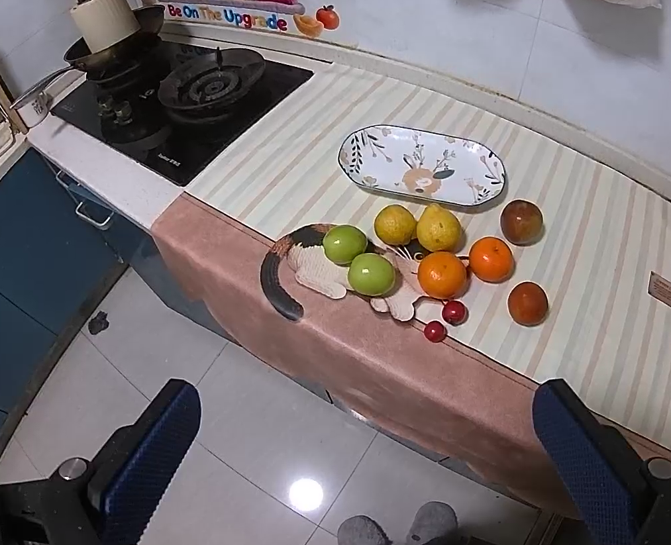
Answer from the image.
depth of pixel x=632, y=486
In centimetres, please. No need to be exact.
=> 6 centimetres, roughly.
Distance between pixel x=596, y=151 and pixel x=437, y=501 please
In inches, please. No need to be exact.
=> Best guess: 40 inches.
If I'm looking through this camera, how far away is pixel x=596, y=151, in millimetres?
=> Close to 631 millimetres.
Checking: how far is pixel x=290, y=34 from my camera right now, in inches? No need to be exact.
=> Somewhere near 34 inches.
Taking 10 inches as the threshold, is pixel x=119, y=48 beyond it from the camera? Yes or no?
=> Yes
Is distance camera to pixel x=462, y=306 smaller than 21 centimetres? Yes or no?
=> No
